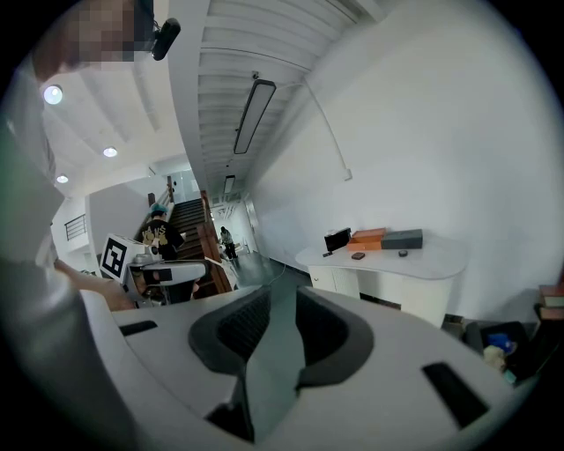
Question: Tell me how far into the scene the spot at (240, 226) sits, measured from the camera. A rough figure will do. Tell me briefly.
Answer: 185 in, roughly.

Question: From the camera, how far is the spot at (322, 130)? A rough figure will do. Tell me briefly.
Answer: Somewhere near 45 in.

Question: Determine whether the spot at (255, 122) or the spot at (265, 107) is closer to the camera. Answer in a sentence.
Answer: The closer one is the spot at (265, 107).

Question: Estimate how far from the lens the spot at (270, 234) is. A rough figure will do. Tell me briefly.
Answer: About 126 in from the camera.

